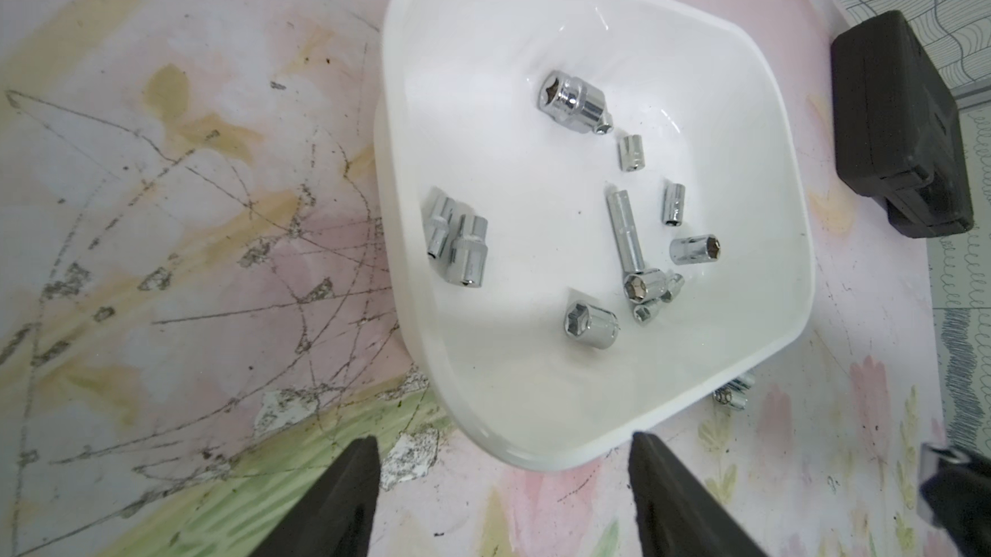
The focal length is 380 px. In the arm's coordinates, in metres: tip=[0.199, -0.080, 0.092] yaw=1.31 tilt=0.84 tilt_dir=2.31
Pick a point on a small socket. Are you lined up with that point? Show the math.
Small socket: pixel (694, 249)
Going straight down, the gripper lands at: (486, 449)
Gap right in the picture ≈ 0.182 m
Gap up in the picture ≈ 0.080 m
Picture right, in the arm's axes = (cos(yaw), sin(yaw)) = (cos(1.31), sin(1.31)) = (0.258, 0.966)
Picture up, in the arm's axes = (-sin(yaw), cos(yaw)) = (-0.966, 0.258)
Move = gap right × picture right + gap up × picture up = 0.182 × (0.258, 0.966) + 0.080 × (-0.966, 0.258) = (-0.030, 0.196) m
Target = tip + move = (0.199, -0.080) + (-0.030, 0.196) = (0.169, 0.116) m
Length of the move = √((-0.030)² + 0.196²) = 0.198 m
Lined up (within 0.02 m)? 0.198 ≥ 0.02, so no
